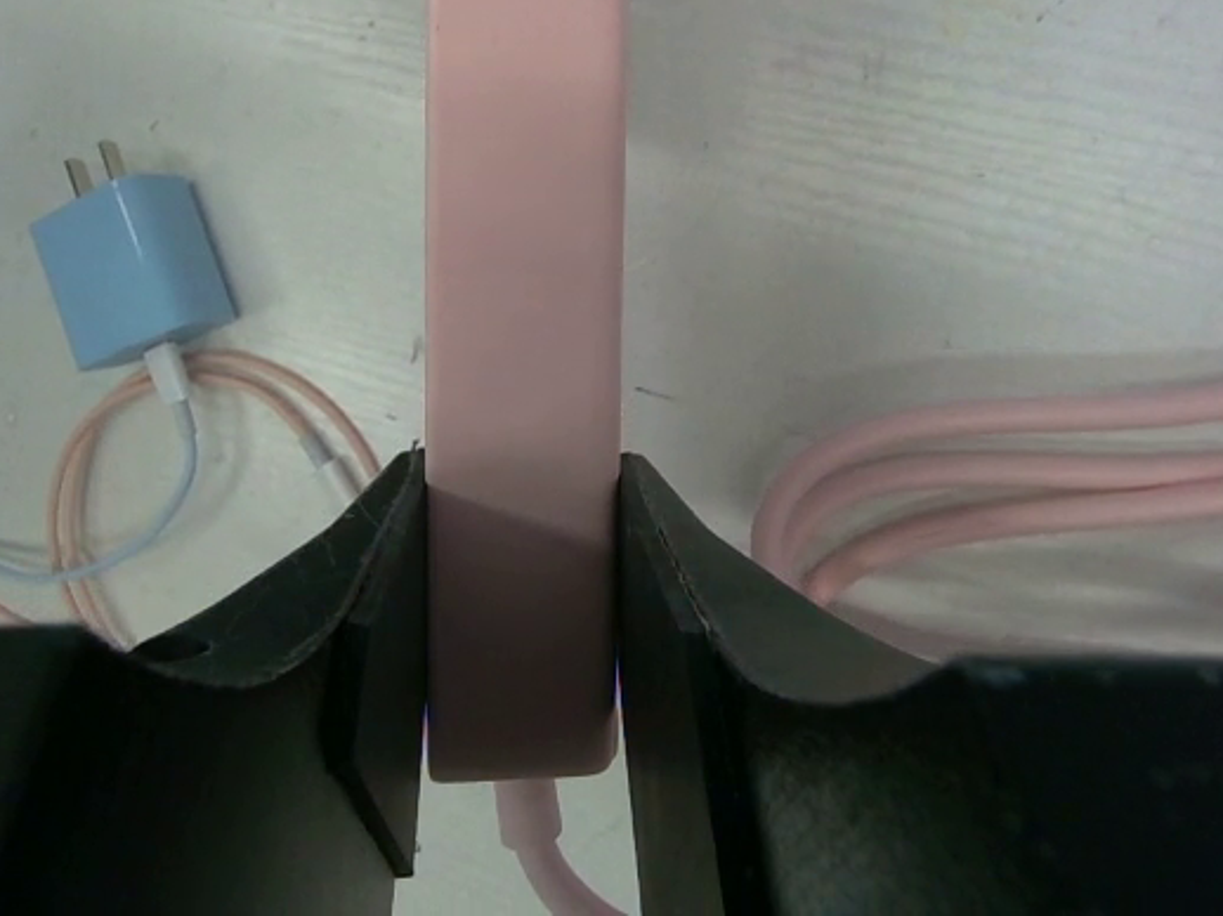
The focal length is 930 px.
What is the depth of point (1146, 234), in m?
0.19
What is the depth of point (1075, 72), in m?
0.19
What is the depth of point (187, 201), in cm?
25.0
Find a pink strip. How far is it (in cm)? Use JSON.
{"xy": [527, 256], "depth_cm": 12.2}
